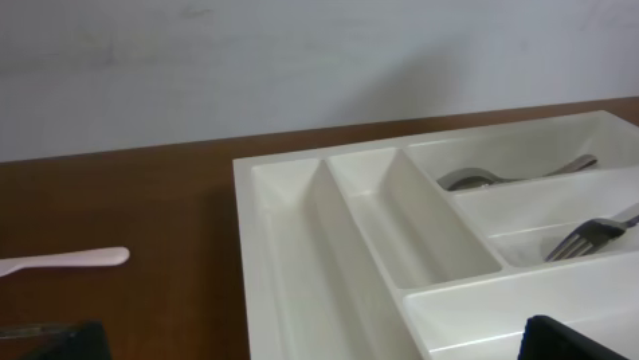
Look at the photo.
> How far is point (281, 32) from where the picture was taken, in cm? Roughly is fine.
56
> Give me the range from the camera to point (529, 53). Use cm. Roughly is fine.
63
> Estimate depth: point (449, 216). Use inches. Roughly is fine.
14
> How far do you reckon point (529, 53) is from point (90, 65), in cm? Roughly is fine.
60
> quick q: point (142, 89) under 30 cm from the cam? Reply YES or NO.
NO.
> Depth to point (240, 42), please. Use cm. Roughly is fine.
56
